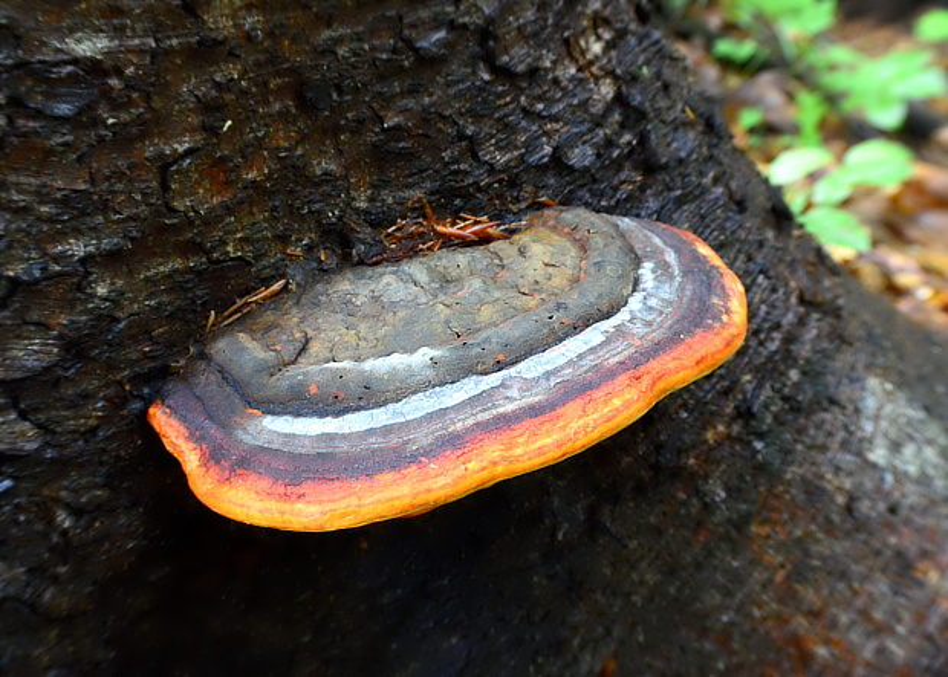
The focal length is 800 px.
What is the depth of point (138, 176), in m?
0.193
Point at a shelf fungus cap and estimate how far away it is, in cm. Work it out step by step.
Location: (447, 369)
Edge pixels: (172, 451), (736, 281)
Size in pixels = √((736 - 172)² + (451 - 281)²) = 589 px
True size ≈ 14.3 cm
Distance = focal length × true size / size in pixels = 800 × 14.3 / 589 = 19.4 cm
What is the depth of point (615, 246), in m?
0.223
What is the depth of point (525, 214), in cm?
25.7
